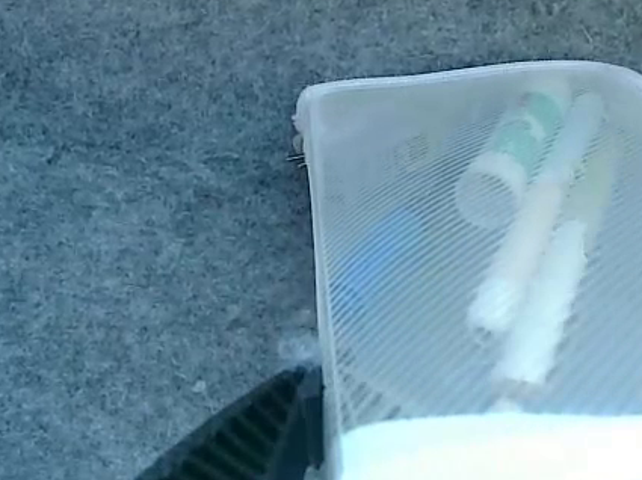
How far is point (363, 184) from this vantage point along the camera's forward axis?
27.8 cm

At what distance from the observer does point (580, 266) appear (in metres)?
0.245

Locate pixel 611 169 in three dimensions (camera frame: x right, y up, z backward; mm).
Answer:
(115, 28, -269)

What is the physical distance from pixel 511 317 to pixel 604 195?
66 mm

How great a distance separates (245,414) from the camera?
116 mm

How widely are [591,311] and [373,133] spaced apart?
11.7 cm

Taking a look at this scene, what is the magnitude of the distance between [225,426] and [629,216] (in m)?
0.199

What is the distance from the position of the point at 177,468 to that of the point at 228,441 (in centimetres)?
1.1

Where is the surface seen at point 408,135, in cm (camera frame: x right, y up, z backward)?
(3.7, 4.5, -29.3)

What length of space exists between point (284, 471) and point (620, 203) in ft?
0.654

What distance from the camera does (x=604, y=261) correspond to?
0.806 ft

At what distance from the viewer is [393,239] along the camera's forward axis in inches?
10.15

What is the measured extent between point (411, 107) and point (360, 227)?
0.220 ft

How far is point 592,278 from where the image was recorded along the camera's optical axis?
9.57 inches

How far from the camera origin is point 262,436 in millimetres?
110

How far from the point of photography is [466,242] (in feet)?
0.834

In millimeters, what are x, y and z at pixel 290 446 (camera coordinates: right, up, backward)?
(-5, -35, -115)

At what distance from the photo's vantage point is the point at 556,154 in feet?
0.890
